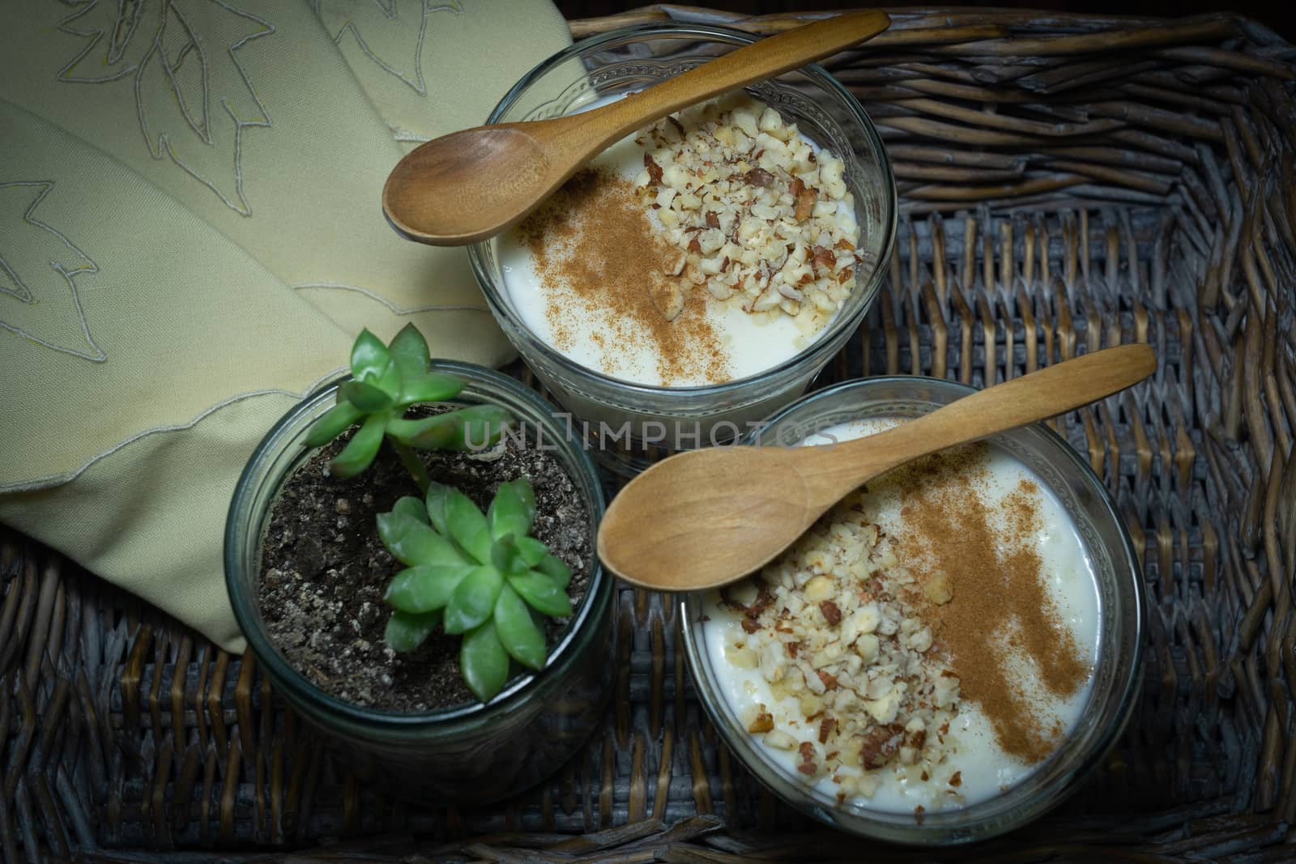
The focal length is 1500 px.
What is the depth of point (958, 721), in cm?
32.9
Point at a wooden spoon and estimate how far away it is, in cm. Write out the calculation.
Location: (801, 485)
Edges: (599, 555), (1155, 356)
Size in pixels = √((1155 − 599)² + (555 − 356)²) = 591 px
Physical size ≈ 12.9 cm
Distance from the camera = focal length × physical size / size in pixels = 1500 × 12.9 / 591 = 32.7 cm
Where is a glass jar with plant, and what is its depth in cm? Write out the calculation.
Location: (428, 572)
Edges: (358, 338), (502, 797)
Size in pixels = √((502 − 358)² + (797 − 338)²) = 481 px
Physical size ≈ 10.0 cm
Distance from the camera = focal length × physical size / size in pixels = 1500 × 10.0 / 481 = 31.2 cm
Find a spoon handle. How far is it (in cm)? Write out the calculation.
Location: (980, 416)
Edges: (807, 478), (1153, 354)
Size in pixels = √((1153 − 807)² + (478 − 354)²) = 368 px
Physical size ≈ 8.2 cm
Distance from the camera = focal length × physical size / size in pixels = 1500 × 8.2 / 368 = 33.4 cm
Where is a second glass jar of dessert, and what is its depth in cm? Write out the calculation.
Location: (726, 402)
Edges: (641, 468), (730, 32)
Size in pixels = √((730 − 641)² + (468 − 32)²) = 445 px
Physical size ≈ 11.0 cm
Distance from the camera = focal length × physical size / size in pixels = 1500 × 11.0 / 445 = 37.1 cm
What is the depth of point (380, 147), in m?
0.37
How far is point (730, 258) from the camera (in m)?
0.36
